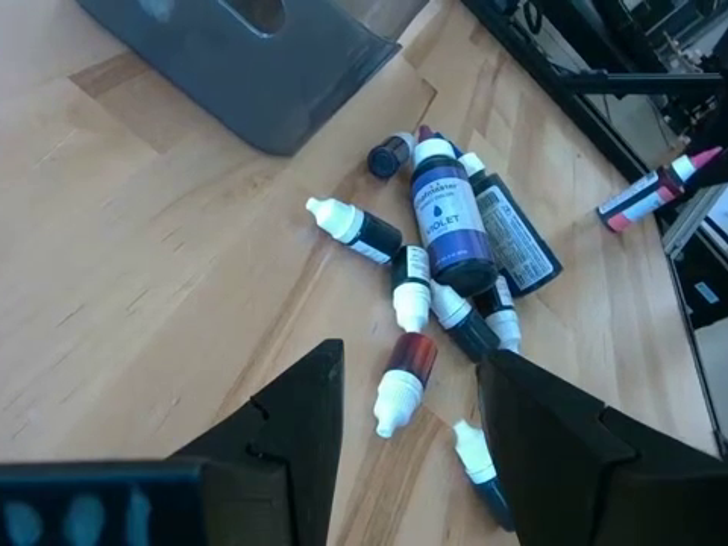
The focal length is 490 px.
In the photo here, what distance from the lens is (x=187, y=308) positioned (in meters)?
0.166

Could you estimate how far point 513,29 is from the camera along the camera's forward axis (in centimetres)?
57.6

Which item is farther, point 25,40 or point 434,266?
point 434,266

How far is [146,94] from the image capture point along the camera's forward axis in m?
0.201

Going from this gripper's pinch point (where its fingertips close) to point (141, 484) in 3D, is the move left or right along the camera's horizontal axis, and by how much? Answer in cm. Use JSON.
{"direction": "left", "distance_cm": 2.7}

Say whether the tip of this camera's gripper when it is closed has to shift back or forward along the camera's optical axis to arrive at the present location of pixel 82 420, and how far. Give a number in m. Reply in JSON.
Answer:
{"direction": "forward", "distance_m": 0.021}

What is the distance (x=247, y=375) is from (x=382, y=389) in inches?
2.10

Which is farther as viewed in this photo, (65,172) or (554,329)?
(554,329)

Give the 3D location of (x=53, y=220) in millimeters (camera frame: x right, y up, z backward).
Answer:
(-96, 16, -152)

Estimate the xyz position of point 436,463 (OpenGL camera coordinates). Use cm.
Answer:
(2.9, -7.8, -19.9)

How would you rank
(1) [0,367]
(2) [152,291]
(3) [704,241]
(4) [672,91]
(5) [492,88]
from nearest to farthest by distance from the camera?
(1) [0,367] < (2) [152,291] < (5) [492,88] < (4) [672,91] < (3) [704,241]

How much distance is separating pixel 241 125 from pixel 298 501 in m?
0.183

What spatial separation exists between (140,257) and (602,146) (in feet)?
2.058

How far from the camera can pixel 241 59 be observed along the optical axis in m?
0.190

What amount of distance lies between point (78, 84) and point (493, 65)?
0.444 meters

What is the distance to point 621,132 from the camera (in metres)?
0.660

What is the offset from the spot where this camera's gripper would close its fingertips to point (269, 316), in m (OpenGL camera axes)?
(-0.047, 0.004, -0.076)

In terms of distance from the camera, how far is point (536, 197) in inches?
16.29

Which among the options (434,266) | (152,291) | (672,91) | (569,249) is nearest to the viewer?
(152,291)

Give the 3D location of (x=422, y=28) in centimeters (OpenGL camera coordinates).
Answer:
(5.3, 22.2, -44.5)

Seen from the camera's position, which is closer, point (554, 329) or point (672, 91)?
point (554, 329)

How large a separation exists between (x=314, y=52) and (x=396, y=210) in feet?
0.365

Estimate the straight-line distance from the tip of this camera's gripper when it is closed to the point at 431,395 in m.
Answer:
0.116

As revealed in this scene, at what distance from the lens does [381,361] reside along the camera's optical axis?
0.686 feet

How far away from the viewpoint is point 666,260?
0.577 metres

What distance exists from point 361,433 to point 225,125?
0.145 m

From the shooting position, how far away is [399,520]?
176 millimetres
